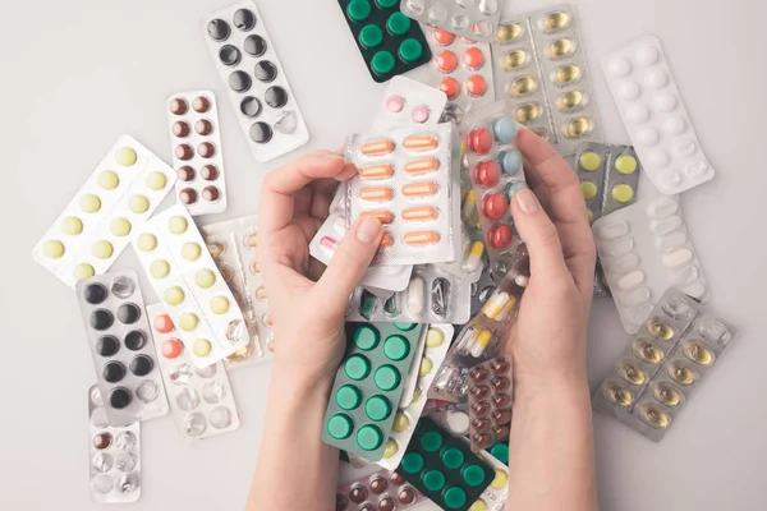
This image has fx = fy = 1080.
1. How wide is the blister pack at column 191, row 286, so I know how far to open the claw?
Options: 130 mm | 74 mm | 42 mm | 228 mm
42 mm
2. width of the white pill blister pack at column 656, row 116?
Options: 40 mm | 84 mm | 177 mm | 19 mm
40 mm
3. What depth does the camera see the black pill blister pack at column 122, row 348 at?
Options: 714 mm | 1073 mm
714 mm
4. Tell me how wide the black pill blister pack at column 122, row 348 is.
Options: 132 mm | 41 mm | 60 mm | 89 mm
41 mm
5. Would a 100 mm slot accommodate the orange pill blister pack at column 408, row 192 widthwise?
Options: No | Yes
Yes
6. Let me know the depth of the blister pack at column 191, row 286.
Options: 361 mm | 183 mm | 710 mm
710 mm
